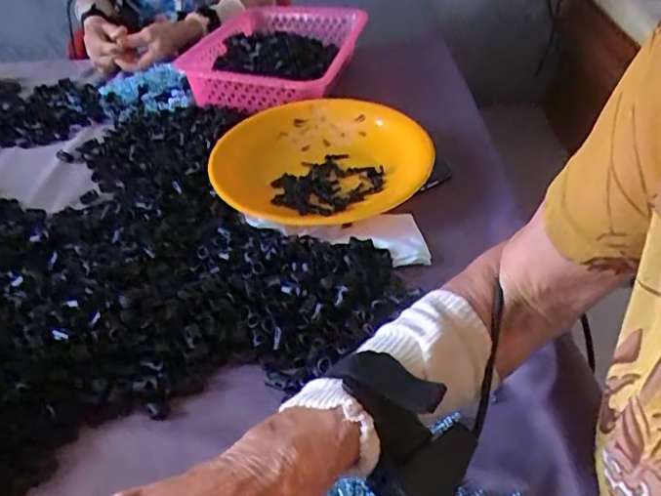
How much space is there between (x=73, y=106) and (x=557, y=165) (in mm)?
1418

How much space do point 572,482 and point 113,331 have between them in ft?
1.14

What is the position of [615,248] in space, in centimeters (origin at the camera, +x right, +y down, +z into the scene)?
(14.4, 0.0, 29.4)

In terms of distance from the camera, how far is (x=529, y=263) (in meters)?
0.34

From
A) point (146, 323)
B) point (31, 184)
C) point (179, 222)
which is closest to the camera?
point (146, 323)

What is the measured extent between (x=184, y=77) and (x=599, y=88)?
1.43 m

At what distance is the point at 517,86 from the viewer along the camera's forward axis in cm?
171.3

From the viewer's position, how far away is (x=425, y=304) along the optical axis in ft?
1.19

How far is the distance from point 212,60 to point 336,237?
17.12 inches

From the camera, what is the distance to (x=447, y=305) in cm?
35.3

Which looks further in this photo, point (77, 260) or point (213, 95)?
point (213, 95)

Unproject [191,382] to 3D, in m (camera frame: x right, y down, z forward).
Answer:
(-0.107, 0.104, 0.449)

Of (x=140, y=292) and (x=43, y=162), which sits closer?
(x=140, y=292)

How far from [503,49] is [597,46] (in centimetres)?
30.7

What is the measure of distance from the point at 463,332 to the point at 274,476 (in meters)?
0.14

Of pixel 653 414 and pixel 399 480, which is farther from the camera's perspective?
pixel 399 480

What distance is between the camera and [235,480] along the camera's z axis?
25.6cm

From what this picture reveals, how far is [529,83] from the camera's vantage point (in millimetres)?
1724

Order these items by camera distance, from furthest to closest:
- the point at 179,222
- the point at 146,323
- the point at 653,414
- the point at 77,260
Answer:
1. the point at 179,222
2. the point at 77,260
3. the point at 146,323
4. the point at 653,414

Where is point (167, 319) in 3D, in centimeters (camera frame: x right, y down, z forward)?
(-13.0, 5.7, 46.5)

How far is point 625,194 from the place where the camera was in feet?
0.89

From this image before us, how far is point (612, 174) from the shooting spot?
10.63 inches

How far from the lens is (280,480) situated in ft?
0.85
